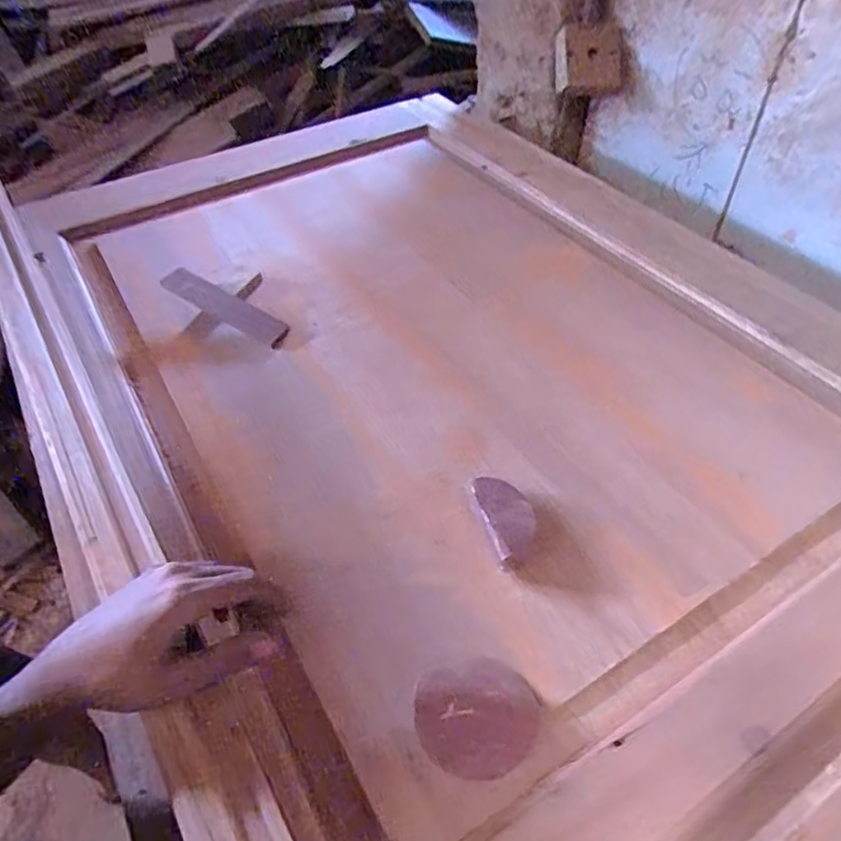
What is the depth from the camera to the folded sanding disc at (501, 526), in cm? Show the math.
Edge pixels: (477, 476), (517, 566)
Real size parallel to the image plane ≈ 8.1 cm
Size in pixels = sqrt((517 - 477)^2 + (566 - 476)^2) = 98 px
Focal length ≈ 620 px
Depth = focal length * real size / size in pixels = 620 * 8.1 / 98 = 51.2 cm
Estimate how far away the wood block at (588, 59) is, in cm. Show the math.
Edge pixels: (590, 26), (591, 97)
Real size parallel to the image plane ≈ 11.2 cm
Size in pixels = sqrt((591 - 590)^2 + (97 - 26)^2) = 71 px
Depth = focal length * real size / size in pixels = 620 * 11.2 / 71 = 97.8 cm
